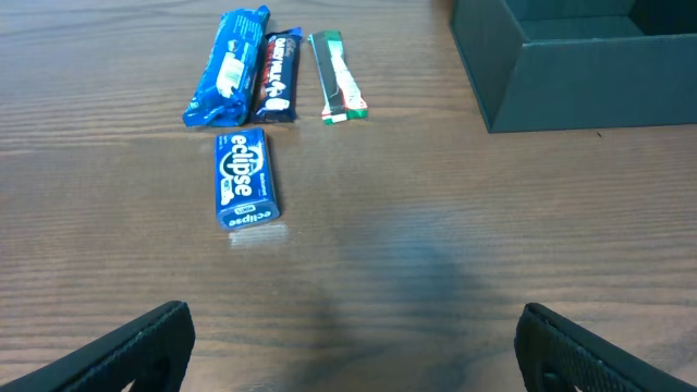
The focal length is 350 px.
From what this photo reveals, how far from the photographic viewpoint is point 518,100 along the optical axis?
264 millimetres

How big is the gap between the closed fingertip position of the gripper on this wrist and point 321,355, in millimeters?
115

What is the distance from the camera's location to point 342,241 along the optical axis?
0.238m

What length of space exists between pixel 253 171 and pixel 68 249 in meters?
0.141

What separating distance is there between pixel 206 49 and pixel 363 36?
0.577 feet

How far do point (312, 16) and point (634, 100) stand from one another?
1.116ft

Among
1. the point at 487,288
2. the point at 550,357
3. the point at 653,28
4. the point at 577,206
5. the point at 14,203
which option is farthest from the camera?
the point at 653,28

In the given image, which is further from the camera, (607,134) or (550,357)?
(607,134)

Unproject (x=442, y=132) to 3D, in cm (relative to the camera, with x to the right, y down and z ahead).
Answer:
(7.6, -5.4, 29.6)

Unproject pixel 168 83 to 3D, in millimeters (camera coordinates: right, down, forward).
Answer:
(-186, -116, 358)

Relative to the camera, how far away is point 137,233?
250mm

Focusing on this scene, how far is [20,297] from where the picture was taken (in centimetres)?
22.5

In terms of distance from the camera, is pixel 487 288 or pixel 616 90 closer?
pixel 487 288

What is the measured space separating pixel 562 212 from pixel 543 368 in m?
0.192

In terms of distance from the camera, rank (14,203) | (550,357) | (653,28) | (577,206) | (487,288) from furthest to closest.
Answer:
(653,28)
(14,203)
(577,206)
(487,288)
(550,357)

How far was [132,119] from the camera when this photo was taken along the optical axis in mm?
327

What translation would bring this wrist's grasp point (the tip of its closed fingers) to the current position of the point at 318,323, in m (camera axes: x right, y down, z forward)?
(-0.018, 0.040, 0.111)

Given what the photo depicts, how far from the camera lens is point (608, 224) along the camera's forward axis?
23.5cm

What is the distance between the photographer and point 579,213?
0.792ft

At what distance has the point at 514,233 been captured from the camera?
0.235 m

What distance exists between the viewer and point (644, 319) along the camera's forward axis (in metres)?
0.197

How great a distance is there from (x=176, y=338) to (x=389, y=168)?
207 mm

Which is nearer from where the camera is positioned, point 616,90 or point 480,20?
point 616,90

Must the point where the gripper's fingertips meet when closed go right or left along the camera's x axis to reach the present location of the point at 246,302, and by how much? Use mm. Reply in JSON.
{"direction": "left", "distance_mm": 63}

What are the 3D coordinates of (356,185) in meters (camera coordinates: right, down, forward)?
(0.004, -0.008, 0.265)

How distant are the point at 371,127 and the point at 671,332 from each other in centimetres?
23.5

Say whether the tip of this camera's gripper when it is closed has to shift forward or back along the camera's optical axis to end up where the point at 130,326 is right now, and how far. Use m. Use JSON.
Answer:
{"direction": "back", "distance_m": 0.018}
